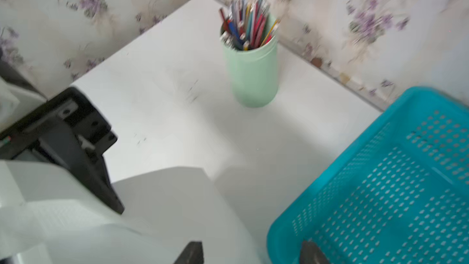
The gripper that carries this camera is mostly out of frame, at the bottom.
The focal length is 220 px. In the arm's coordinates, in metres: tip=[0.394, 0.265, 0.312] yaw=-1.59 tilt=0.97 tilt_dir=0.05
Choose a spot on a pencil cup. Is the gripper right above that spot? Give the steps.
Pencil cup: pixel (252, 66)
Going straight down, the gripper lands at: (266, 256)
Gap right in the picture ≈ -0.011 m
Gap up in the picture ≈ 0.273 m
Picture right, in the arm's axes = (cos(yaw), sin(yaw)) = (cos(-1.59), sin(-1.59)) = (-0.019, -1.000)
Picture up, in the arm's axes = (-sin(yaw), cos(yaw)) = (1.000, -0.019)
Move = gap right × picture right + gap up × picture up = -0.011 × (-0.019, -1.000) + 0.273 × (1.000, -0.019) = (0.273, 0.006) m
Target = tip + move = (0.394, 0.265) + (0.273, 0.006) = (0.667, 0.271) m
Length of the move = √(0.273² + 0.006²) = 0.273 m
Lined up (within 0.02 m)? 0.273 ≥ 0.02, so no
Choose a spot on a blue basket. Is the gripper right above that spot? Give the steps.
Blue basket: pixel (427, 214)
Going straight down, the gripper lands at: (266, 256)
Gap right in the picture ≈ 0.269 m
Gap up in the picture ≈ 0.057 m
Picture right, in the arm's axes = (cos(yaw), sin(yaw)) = (cos(-1.59), sin(-1.59)) = (-0.019, -1.000)
Picture up, in the arm's axes = (-sin(yaw), cos(yaw)) = (1.000, -0.019)
Move = gap right × picture right + gap up × picture up = 0.269 × (-0.019, -1.000) + 0.057 × (1.000, -0.019) = (0.052, -0.270) m
Target = tip + move = (0.394, 0.265) + (0.052, -0.270) = (0.446, -0.005) m
Length of the move = √(0.052² + (-0.270)²) = 0.275 m
Lined up (within 0.02 m)? 0.275 ≥ 0.02, so no
